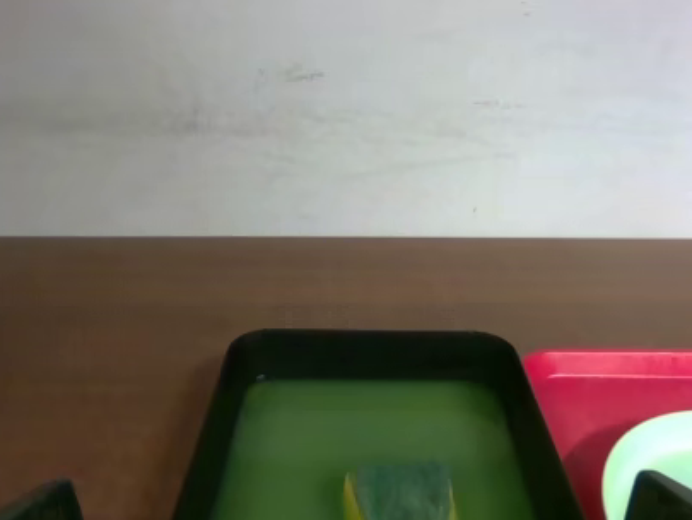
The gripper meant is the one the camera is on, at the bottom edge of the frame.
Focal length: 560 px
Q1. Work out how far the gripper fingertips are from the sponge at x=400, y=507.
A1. ~18.2 centimeters.

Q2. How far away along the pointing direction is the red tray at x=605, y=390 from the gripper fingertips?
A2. ~25.2 centimeters.

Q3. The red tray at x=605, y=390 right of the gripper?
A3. Yes.

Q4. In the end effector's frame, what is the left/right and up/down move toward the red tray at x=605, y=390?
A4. Right by 17.1 centimeters / down by 14.9 centimeters.

